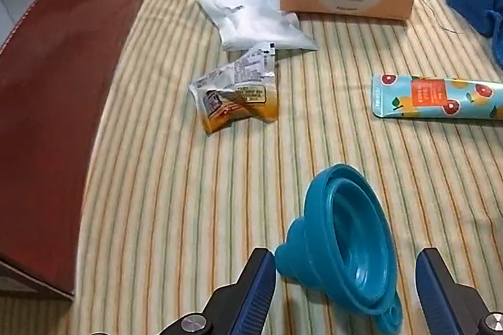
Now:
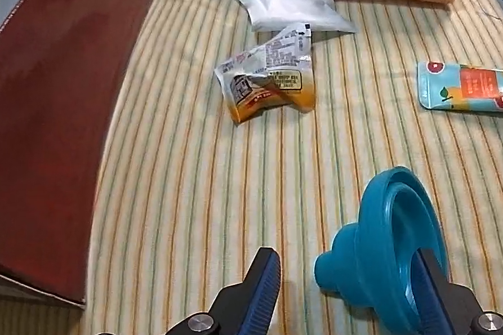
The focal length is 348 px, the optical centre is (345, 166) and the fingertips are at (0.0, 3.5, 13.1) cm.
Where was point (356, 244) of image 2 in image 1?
[306, 233]
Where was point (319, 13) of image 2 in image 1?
[284, 32]
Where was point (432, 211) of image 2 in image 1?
[379, 206]
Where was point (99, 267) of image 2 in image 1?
[87, 261]
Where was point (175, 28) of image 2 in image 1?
[155, 47]
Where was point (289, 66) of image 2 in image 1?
[254, 82]
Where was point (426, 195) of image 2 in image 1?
[371, 191]
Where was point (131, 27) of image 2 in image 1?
[115, 45]
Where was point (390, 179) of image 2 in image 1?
[332, 174]
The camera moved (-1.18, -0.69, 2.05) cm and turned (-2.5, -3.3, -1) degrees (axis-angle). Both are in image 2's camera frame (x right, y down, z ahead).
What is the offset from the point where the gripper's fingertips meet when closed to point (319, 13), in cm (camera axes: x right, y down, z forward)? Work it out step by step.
In image 1: (284, 32)
Lens distortion: too large to triangulate
Estimated depth: about 21.2 cm
Right of the camera: about -1.7 cm
Down from the camera: about -10.0 cm
From the fingertips = (right, down, depth) - fingertips = (-1.7, -10.0, 21.2) - (0.0, 3.5, 13.1) = (-1.7, -13.5, 8.1) cm
Is that point where the fingertips would close? no
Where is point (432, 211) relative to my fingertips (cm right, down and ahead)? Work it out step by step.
In image 1: (379, 206)
Lens distortion: too large to triangulate
Estimated depth: about 13.8 cm
Right of the camera: about 3.6 cm
Down from the camera: about 1.9 cm
From the fingertips = (right, down, depth) - fingertips = (3.6, 1.9, 13.8) - (0.0, 3.5, 13.1) = (3.6, -1.6, 0.7) cm
Is that point where the fingertips would close? maybe
